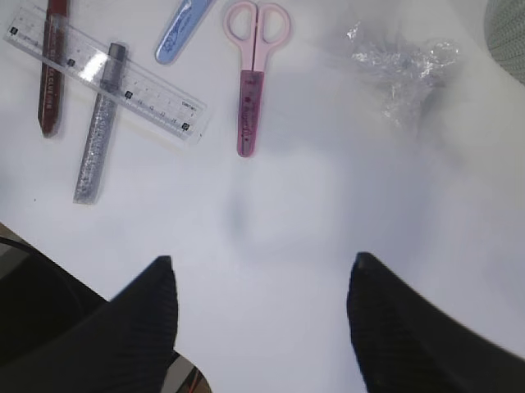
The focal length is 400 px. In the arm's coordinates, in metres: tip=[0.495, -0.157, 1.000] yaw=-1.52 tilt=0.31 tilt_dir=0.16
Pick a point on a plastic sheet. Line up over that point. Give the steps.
Plastic sheet: at (406, 62)
Going straight down, the gripper lands at: (264, 181)
Gap right in the picture ≈ 0.114 m
Gap up in the picture ≈ 0.095 m
Picture right, in the arm's axes = (cos(yaw), sin(yaw)) = (cos(-1.52), sin(-1.52)) = (0.051, -0.999)
Picture up, in the arm's axes = (-sin(yaw), cos(yaw)) = (0.999, 0.051)
Move = gap right × picture right + gap up × picture up = 0.114 × (0.051, -0.999) + 0.095 × (0.999, 0.051) = (0.101, -0.109) m
Goal = tip + move = (0.495, -0.157) + (0.101, -0.109) = (0.596, -0.266) m
Distance to move = √(0.101² + (-0.109)²) = 0.149 m
Lined up to begin with (within 0.02 m)? 0.149 ≥ 0.02, so no
